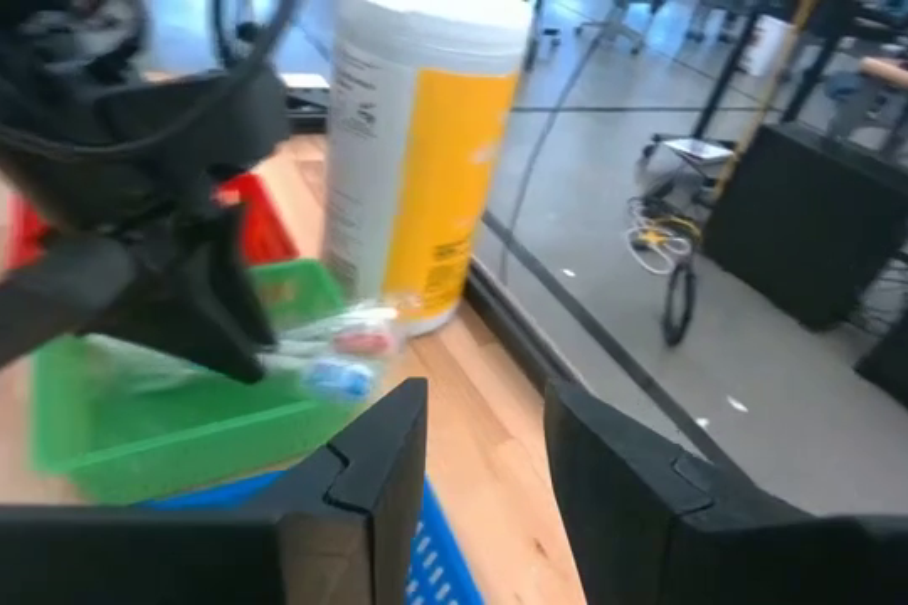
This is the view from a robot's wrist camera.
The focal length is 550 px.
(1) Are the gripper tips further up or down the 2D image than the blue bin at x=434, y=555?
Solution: up
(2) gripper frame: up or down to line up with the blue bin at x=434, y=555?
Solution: down
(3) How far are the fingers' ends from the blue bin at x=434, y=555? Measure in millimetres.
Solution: 146
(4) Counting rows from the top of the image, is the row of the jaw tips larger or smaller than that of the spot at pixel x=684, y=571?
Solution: smaller
